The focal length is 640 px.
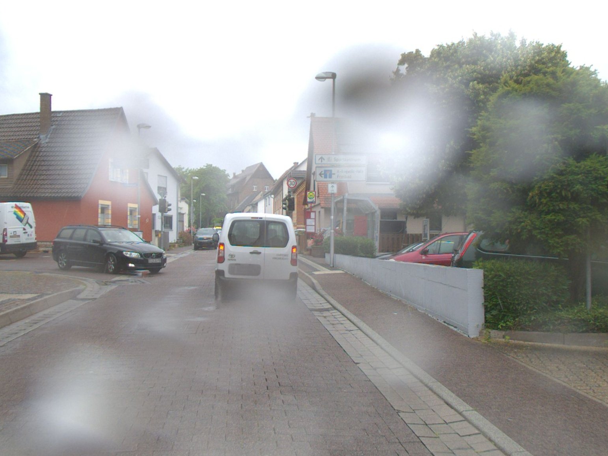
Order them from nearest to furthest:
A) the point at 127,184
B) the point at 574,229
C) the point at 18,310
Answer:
the point at 574,229, the point at 18,310, the point at 127,184

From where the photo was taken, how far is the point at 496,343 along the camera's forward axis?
829cm

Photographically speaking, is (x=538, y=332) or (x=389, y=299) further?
(x=389, y=299)

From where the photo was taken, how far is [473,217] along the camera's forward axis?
31.8 feet

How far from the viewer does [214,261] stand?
1287 cm

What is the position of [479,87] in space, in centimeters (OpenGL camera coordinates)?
(639, 487, -2324)

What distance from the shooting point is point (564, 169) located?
8352 mm

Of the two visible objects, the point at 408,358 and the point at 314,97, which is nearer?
the point at 408,358

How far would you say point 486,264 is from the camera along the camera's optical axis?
905cm

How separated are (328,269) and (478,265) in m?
11.8

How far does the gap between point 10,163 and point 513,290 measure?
3287 cm

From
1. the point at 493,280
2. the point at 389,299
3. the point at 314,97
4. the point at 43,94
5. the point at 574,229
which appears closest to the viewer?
the point at 574,229

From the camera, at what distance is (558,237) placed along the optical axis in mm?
8413

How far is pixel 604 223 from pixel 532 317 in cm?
149

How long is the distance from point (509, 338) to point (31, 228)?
1055 inches

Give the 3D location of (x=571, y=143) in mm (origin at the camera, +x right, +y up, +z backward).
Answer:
(3656, 1106, -8755)

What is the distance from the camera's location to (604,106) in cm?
835

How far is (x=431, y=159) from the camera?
2442 centimetres

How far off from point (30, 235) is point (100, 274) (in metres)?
12.5

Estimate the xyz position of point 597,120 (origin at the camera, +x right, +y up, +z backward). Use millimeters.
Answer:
(3937, 1384, -8582)

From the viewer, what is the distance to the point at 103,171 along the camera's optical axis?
116 ft

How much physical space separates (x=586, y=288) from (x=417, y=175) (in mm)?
14539
